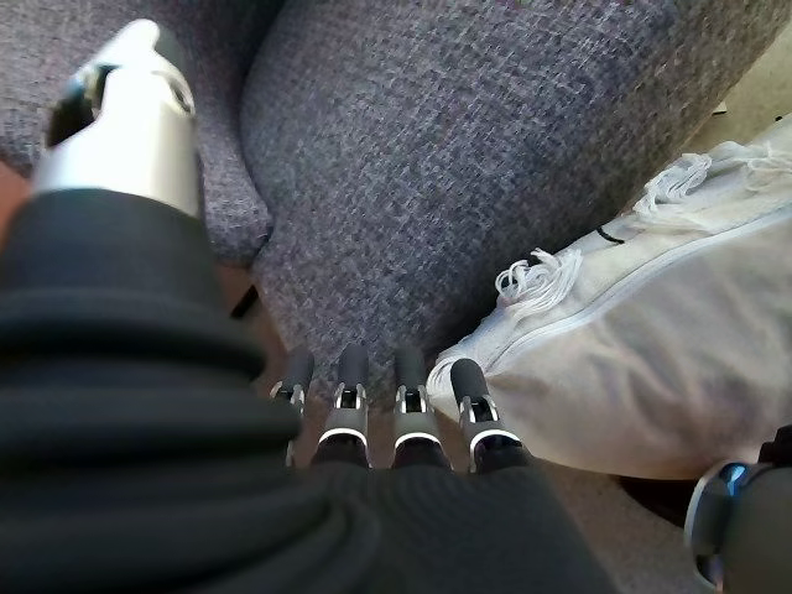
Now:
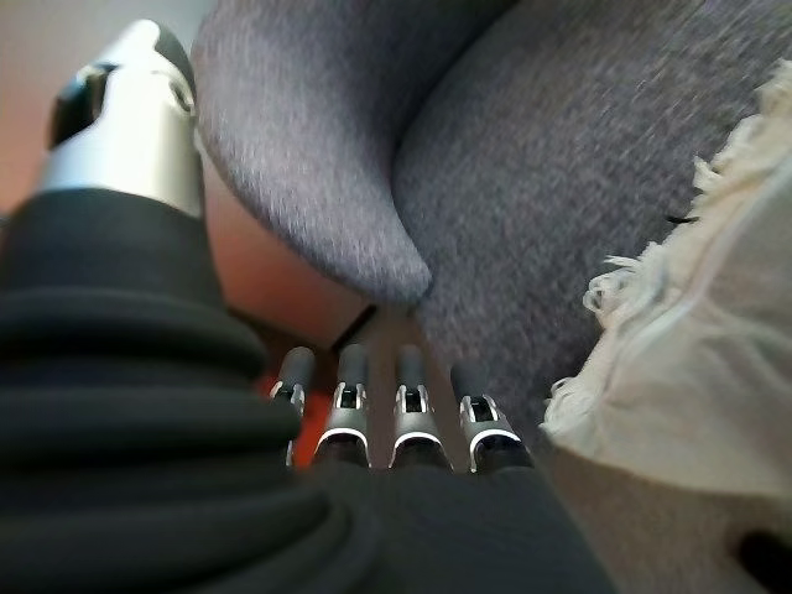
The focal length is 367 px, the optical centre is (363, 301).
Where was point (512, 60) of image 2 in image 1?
out of view
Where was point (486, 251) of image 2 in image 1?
[323, 178]
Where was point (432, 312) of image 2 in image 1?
[270, 262]
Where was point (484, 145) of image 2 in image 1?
[325, 52]
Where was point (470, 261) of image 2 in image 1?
[308, 193]
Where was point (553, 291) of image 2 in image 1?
[388, 216]
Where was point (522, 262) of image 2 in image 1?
[358, 186]
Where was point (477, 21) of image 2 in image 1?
out of view
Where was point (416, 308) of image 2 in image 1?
[255, 259]
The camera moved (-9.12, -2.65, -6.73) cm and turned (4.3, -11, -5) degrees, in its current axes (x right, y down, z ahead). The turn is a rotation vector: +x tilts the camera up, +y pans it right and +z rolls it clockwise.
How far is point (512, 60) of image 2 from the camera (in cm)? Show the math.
In image 1: out of view, so can't triangulate
Estimated depth: about 46.3 cm
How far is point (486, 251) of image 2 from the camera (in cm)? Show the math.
In image 1: (323, 178)
Lens distortion: small
With the camera's turn undone = (323, 178) rotated by (-4.3, 11, 5) degrees = (403, 208)
Shift in x = 403 - 486 = -83 px
Pixels from centre = 403 - 363 = 40 px
Depth = (focal length * move right - pixels from centre * move ahead) / shift = (367 * (-9.12) - 40 * (-6.73)) / (-83) = (-3347.04 - (-269.2)) / (-83) = -3077.84 / (-83) = 37.1 cm
